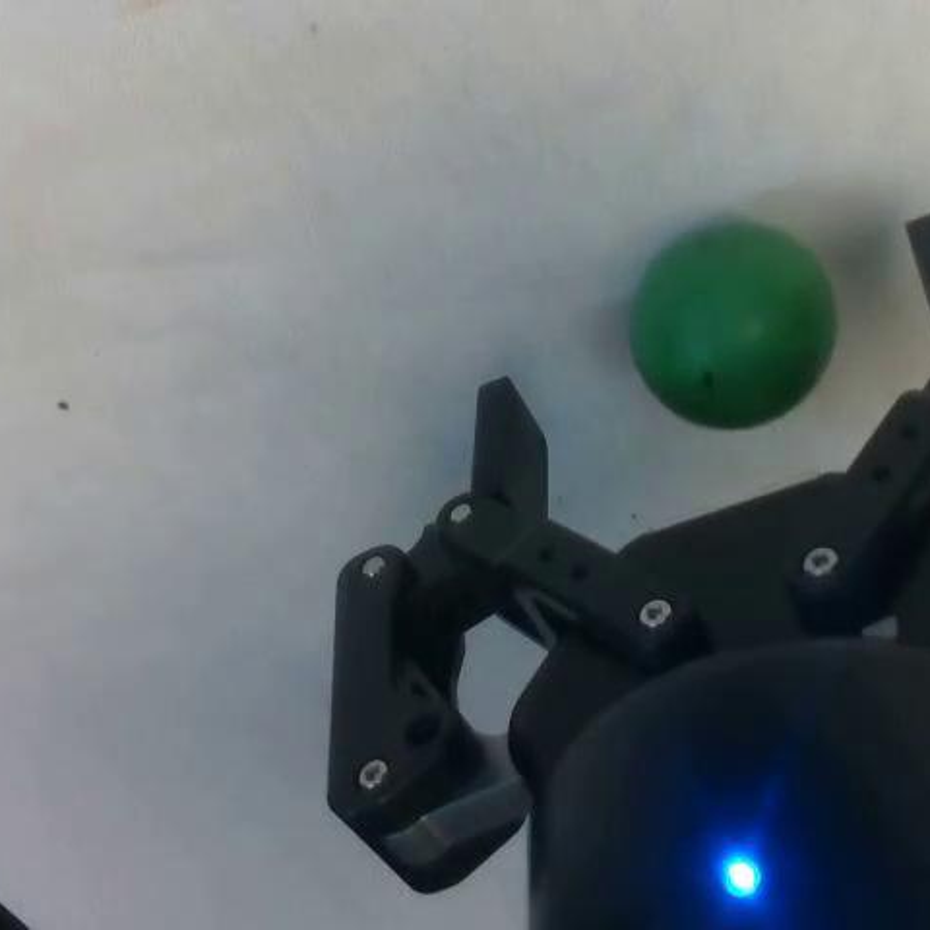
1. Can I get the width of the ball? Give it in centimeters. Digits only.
4.3
